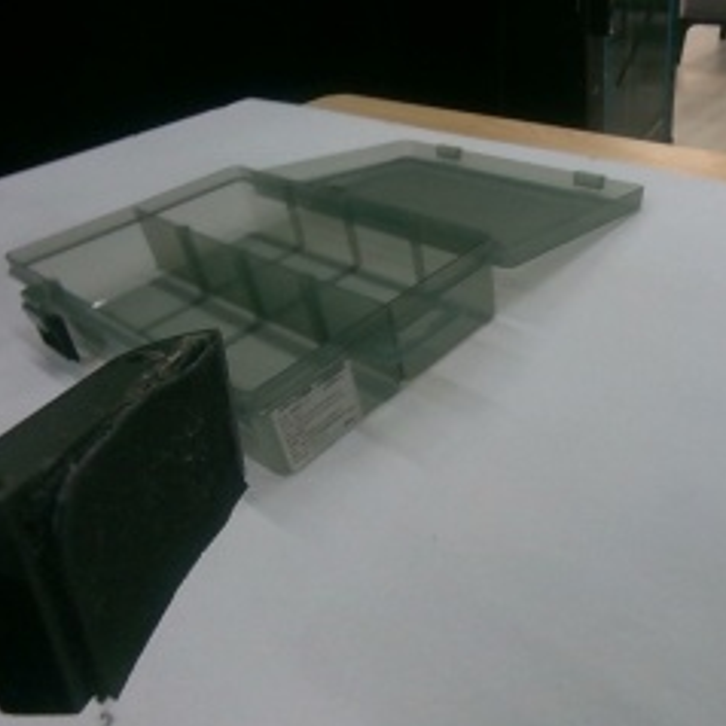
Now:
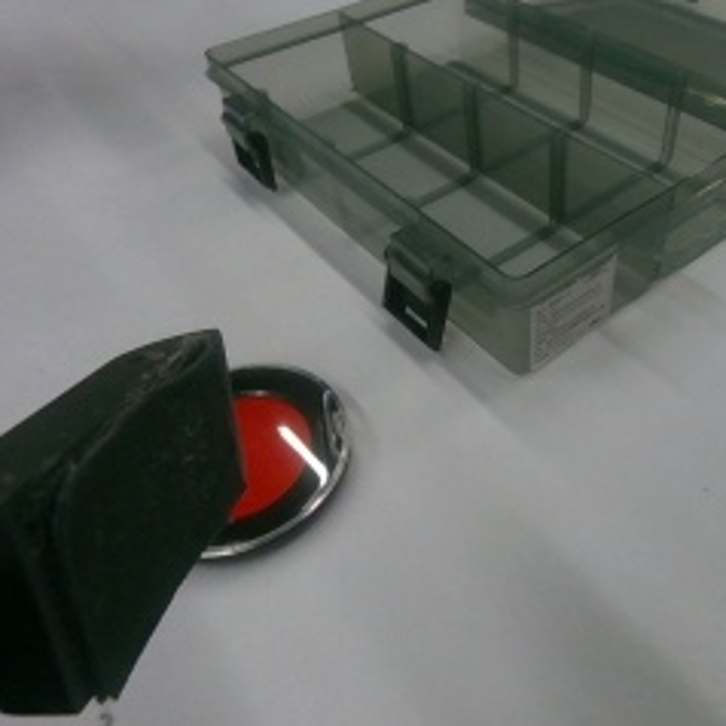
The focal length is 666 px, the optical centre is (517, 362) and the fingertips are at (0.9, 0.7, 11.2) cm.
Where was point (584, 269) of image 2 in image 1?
[316, 378]
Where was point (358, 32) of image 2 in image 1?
[151, 222]
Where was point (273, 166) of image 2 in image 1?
[73, 341]
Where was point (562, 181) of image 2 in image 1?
[319, 313]
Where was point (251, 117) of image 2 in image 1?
[46, 303]
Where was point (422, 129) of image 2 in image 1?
[217, 292]
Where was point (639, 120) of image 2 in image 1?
[397, 257]
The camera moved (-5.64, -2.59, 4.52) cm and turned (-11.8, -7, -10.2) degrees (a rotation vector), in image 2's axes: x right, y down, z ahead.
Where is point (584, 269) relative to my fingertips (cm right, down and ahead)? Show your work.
In image 1: (316, 378)
Lens distortion: small
Corrected for the turn = (316, 378) rotated by (11.8, 7, 10.2) degrees = (411, 213)
Parallax in x = 411 - 584 = -173 px
Pixels from centre = 411 - 517 = -106 px
Depth = (focal length * move right - pixels from centre * move ahead) / parallax = (666 * (-5.64) - (-106) * 4.52) / (-173) = (-3756.24 - (-479.12)) / (-173) = -3277.12 / (-173) = 18.9 cm
Right of the camera = (x - centre x) * depth / focal length = (584 - 517) * 18.9 / 666 = 1.9 cm
Down from the camera = (y - centre y) * depth / focal length = (269 - 362) * 18.9 / 666 = -2.6 cm
From the fingertips = (right, down, depth) - fingertips = (1.9, -2.6, 18.9) - (0.9, 0.7, 11.2) = (1.0, -3.3, 7.7) cm
Between the fingers? no
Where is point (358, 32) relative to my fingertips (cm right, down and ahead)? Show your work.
In image 1: (151, 222)
Lens distortion: small
Corrected for the turn = (151, 222) rotated by (11.8, 7, 10.2) degrees = (270, 25)
Parallax in x = 270 - 358 = -88 px
Pixels from centre = 270 - 517 = -247 px
Depth = (focal length * move right - pixels from centre * move ahead) / parallax = (666 * (-5.64) - (-247) * 4.52) / (-88) = (-3756.24 - (-1116.44)) / (-88) = -2639.8 / (-88) = 30.0 cm
Right of the camera = (x - centre x) * depth / focal length = (358 - 517) * 30.0 / 666 = -7.2 cm
Down from the camera = (y - centre y) * depth / focal length = (32 - 362) * 30.0 / 666 = -14.9 cm
From the fingertips = (right, down, depth) - fingertips = (-7.2, -14.9, 30.0) - (0.9, 0.7, 11.2) = (-8.1, -15.6, 18.8) cm
Between the fingers? no
